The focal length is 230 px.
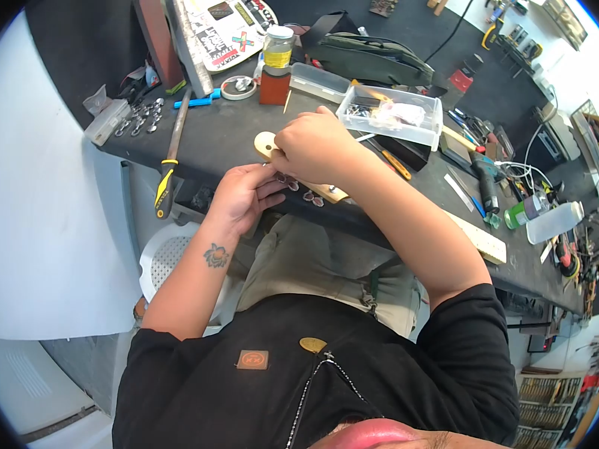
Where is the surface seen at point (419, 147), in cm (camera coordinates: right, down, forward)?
(26.6, -17.2, 44.2)

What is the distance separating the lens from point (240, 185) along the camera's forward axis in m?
0.320

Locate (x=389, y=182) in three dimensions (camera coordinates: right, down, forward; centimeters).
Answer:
(11.3, -5.3, 26.9)

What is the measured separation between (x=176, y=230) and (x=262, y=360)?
1.820ft

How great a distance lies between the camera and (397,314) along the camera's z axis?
1.742ft

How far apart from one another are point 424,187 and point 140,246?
3.108ft

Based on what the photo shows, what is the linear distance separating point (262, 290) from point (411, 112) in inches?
21.22

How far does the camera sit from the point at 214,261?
323mm

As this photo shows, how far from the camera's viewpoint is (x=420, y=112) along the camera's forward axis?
0.422m

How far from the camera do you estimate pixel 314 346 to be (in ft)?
0.976

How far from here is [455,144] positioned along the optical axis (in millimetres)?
495

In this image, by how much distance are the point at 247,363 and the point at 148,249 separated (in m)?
0.585

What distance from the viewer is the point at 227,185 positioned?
0.325m

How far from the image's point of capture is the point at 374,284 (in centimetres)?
58.7

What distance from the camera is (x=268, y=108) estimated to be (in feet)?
1.517

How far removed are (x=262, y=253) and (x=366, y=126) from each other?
40.9 centimetres

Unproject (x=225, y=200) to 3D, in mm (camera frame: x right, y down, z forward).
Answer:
(-106, -35, 315)

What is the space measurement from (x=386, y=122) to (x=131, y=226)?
0.838 m
